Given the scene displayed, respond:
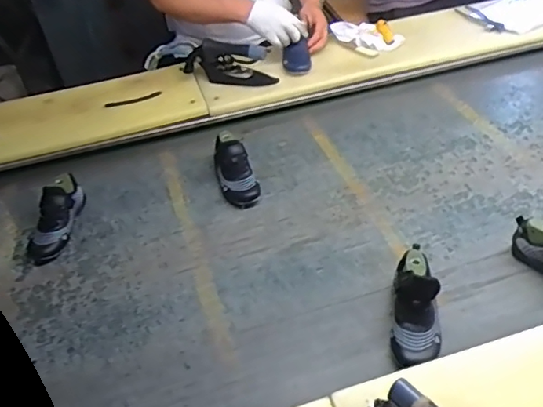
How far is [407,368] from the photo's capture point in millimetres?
688

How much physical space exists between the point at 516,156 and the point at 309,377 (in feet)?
2.175

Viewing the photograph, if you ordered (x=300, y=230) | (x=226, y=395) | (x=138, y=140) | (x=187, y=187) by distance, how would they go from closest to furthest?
1. (x=226, y=395)
2. (x=300, y=230)
3. (x=187, y=187)
4. (x=138, y=140)

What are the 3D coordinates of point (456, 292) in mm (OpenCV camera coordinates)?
(302, 145, 847)

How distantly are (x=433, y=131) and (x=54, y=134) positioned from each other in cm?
86.3

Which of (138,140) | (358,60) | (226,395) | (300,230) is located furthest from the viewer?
(358,60)

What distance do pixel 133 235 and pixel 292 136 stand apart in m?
0.423

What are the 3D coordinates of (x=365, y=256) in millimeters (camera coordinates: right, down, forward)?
(166, 93, 919)

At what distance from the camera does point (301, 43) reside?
4.226 ft

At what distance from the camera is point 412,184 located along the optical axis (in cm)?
104.2

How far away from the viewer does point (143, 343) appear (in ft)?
2.749

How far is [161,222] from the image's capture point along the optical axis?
1035mm

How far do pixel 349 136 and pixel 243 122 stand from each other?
0.822 feet

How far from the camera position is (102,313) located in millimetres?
890

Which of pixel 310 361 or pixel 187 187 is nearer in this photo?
pixel 310 361

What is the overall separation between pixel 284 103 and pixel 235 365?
0.680 meters

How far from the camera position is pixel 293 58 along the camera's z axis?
51.22 inches

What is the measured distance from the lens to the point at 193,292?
0.897 metres

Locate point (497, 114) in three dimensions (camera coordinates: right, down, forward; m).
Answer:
(0.524, -0.208, 1.209)

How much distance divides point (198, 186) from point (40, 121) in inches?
19.10

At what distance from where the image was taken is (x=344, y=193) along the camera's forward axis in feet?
3.420

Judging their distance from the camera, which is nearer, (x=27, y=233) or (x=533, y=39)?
(x=27, y=233)
